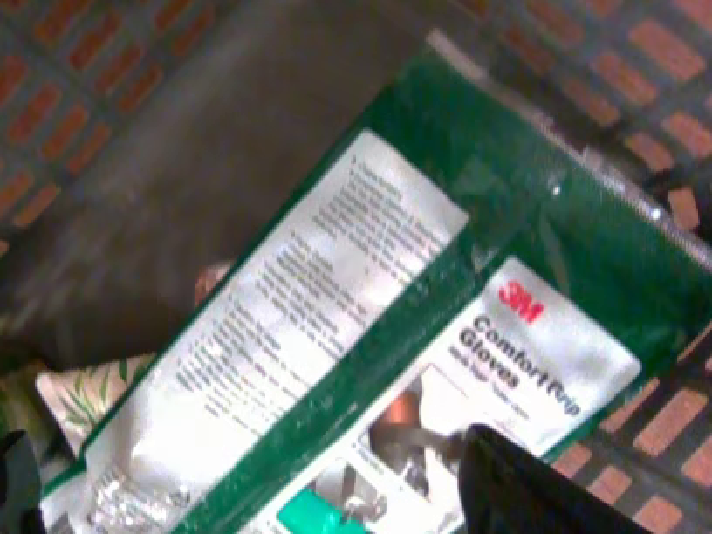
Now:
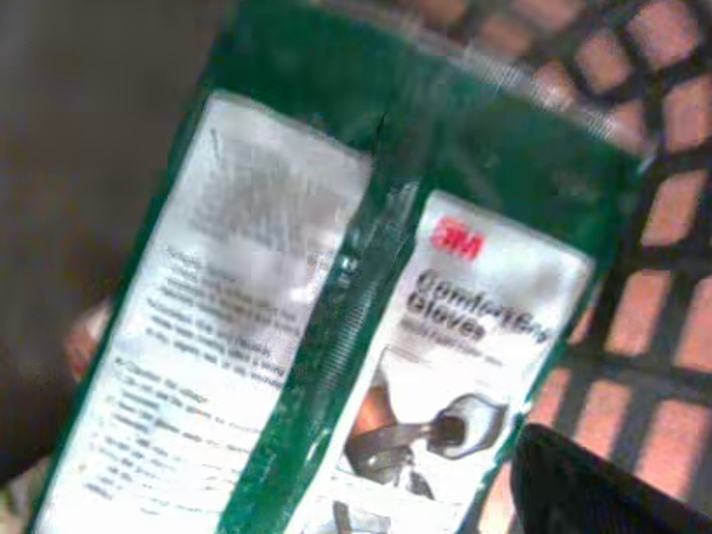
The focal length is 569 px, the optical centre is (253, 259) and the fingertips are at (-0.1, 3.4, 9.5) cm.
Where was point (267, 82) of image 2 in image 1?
[409, 134]
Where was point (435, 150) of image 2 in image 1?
[526, 226]
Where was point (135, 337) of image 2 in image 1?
[246, 285]
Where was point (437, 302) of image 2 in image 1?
[484, 344]
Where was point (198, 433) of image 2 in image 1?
[265, 369]
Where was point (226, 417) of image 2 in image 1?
[289, 365]
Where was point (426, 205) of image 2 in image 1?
[502, 265]
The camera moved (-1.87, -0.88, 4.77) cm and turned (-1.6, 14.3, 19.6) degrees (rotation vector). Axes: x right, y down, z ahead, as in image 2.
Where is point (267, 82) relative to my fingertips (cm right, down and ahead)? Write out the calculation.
Match in image 1: (409, 134)
Lens distortion: small
With the camera's turn undone = (409, 134) rotated by (1.6, -14.3, -19.6) degrees = (214, 100)
Disparity in x = 214 - 267 = -53 px
Pixels from centre = 214 - 253 = -39 px
Depth = (focal length · move right - pixels from centre · move ahead) / disparity = (569 · (-1.87) - (-39) · 4.77) / (-53) = (-1064.03 - (-186.03)) / (-53) = -878 / (-53) = 16.6 cm
Right of the camera = (x - centre x) · depth / focal length = (267 - 253) · 16.6 / 569 = 0.4 cm
Down from the camera = (y - centre y) · depth / focal length = (82 - 259) · 16.6 / 569 = -5.2 cm
Offset = (right, down, depth) - fingertips = (0.4, -5.2, 16.6) - (-0.1, 3.4, 9.5) = (0.5, -8.6, 7.1) cm
Between the fingers? no
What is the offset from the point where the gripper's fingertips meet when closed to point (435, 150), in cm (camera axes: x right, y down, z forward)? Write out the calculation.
Match in image 1: (526, 226)
Lens distortion: small
With the camera's turn undone = (526, 226) rotated by (1.6, -14.3, -19.6) degrees = (343, 153)
Disparity in x = 343 - 435 = -92 px
Pixels from centre = 343 - 253 = 90 px
Depth = (focal length · move right - pixels from centre · move ahead) / disparity = (569 · (-1.87) - 90 · 4.77) / (-92) = (-1064.03 - 429.3) / (-92) = -1493.33 / (-92) = 16.2 cm
Right of the camera = (x - centre x) · depth / focal length = (435 - 253) · 16.2 / 569 = 5.2 cm
Down from the camera = (y - centre y) · depth / focal length = (150 - 259) · 16.2 / 569 = -3.1 cm
Offset = (right, down, depth) - fingertips = (5.2, -3.1, 16.2) - (-0.1, 3.4, 9.5) = (5.3, -6.5, 6.7) cm
Between the fingers? no
